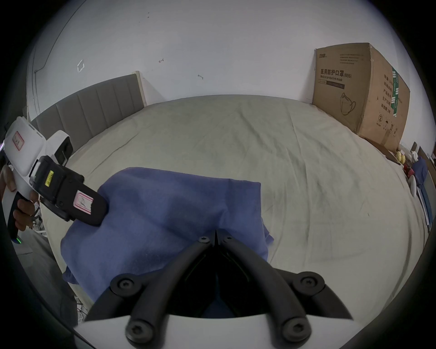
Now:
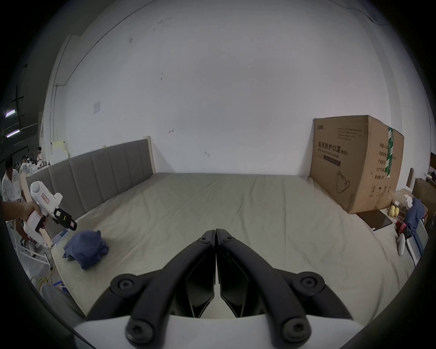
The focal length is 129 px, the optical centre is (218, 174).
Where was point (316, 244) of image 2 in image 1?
[330, 141]
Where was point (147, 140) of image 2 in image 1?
[136, 75]
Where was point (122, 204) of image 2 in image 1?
[110, 132]
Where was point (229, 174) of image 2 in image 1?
[225, 95]
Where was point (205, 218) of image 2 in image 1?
[199, 116]
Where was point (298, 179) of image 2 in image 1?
[300, 102]
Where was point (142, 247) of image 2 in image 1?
[124, 149]
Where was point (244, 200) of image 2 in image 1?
[243, 105]
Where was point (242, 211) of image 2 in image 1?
[240, 110]
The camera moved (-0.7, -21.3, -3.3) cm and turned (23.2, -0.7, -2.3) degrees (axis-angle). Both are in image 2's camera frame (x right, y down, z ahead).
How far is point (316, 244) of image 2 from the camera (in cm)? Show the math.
Match in image 1: (330, 141)
Lens distortion: too large to triangulate
Estimated depth ≈ 32.0 cm
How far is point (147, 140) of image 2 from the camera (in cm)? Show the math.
Match in image 1: (136, 75)
Lens distortion: too large to triangulate
Estimated depth ≈ 112.0 cm
